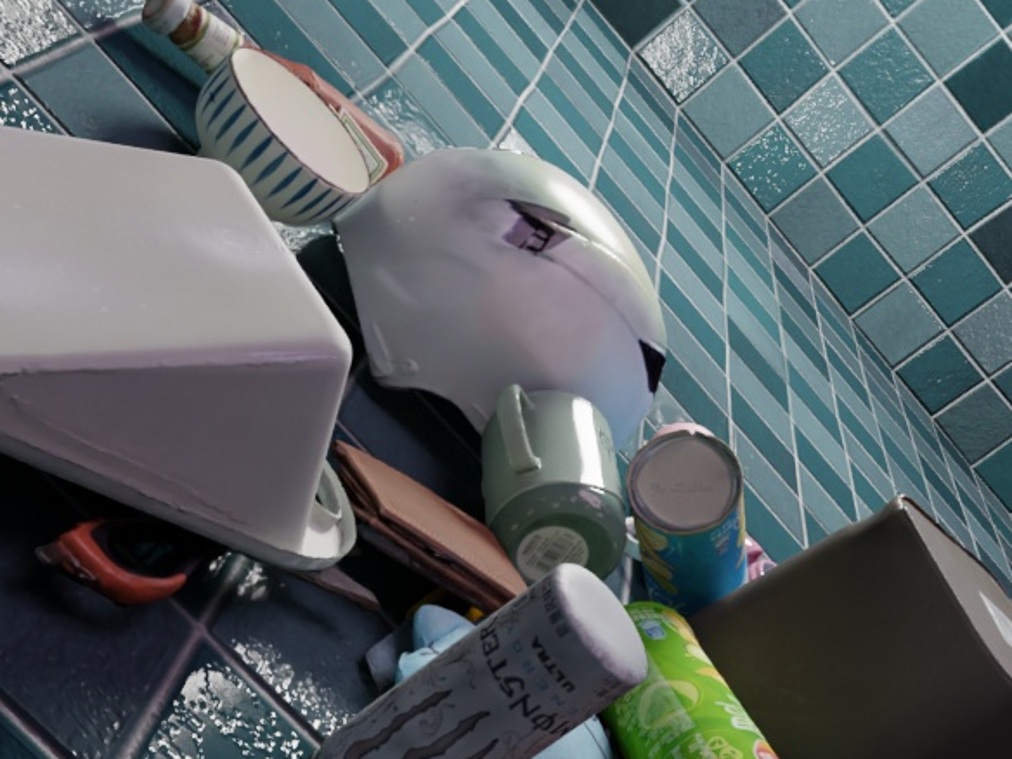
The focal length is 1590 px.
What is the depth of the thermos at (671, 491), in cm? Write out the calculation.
Opposite edges: (678, 423), (678, 578)
Actual size parallel to the image plane ≈ 12.0 cm
Size in pixels = 578 − 423 = 155 px
Distance = focal length × actual size ÷ size in pixels = 1590 × 12.0 ÷ 155 = 123.1 cm
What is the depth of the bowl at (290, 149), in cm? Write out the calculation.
Opposite edges: (212, 73), (353, 203)
Actual size parallel to the image plane ≈ 11.9 cm
Size in pixels = √((353 − 212)² + (203 − 73)²) = 192 px
Distance = focal length × actual size ÷ size in pixels = 1590 × 11.9 ÷ 192 = 98.5 cm
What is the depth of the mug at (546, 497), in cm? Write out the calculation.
Opposite edges: (535, 390), (534, 583)
Actual size parallel to the image plane ≈ 11.3 cm
Size in pixels = √((535 − 534)² + (583 − 390)²) = 193 px
Distance = focal length × actual size ÷ size in pixels = 1590 × 11.3 ÷ 193 = 93.1 cm
